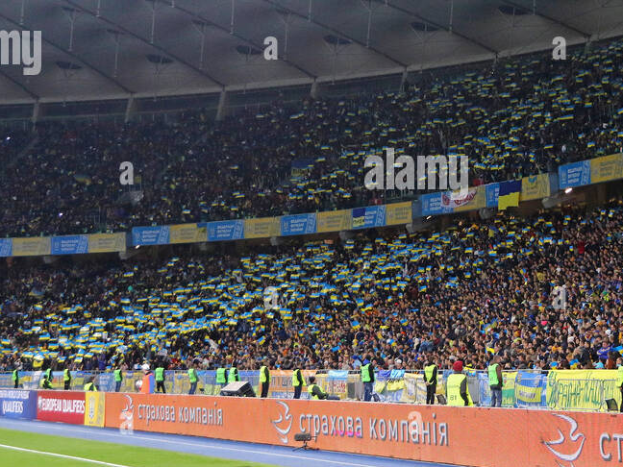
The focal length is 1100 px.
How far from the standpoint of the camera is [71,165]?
61181 millimetres

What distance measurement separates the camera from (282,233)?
49695 millimetres

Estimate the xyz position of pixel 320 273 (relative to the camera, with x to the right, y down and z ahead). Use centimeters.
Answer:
(40, 169, 4698)

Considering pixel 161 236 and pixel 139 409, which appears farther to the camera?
pixel 161 236

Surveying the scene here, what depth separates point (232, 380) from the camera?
34.3 meters

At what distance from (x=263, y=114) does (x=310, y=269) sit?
1310 centimetres

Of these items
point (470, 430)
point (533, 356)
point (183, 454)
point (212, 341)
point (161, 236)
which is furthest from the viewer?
point (161, 236)

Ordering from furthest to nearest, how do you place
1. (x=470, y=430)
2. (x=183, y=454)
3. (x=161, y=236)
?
(x=161, y=236)
(x=183, y=454)
(x=470, y=430)

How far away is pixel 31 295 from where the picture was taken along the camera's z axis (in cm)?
5646

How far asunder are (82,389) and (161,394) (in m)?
13.0

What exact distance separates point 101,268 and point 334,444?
37049 millimetres

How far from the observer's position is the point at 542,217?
40732mm

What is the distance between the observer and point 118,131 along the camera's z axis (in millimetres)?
62412

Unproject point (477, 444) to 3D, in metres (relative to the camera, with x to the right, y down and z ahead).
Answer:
(2.80, 3.57, 18.51)

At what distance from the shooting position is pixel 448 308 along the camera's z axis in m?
37.8

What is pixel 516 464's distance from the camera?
57.9 ft

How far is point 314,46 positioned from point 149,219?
11874mm

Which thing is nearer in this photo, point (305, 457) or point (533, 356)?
point (305, 457)

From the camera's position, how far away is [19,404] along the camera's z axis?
38531 millimetres

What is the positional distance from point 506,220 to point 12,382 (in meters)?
20.1

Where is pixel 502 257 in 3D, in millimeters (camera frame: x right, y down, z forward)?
(6918, 860, 39567)

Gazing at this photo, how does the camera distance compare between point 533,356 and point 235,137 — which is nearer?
point 533,356

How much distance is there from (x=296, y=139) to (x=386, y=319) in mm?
17008
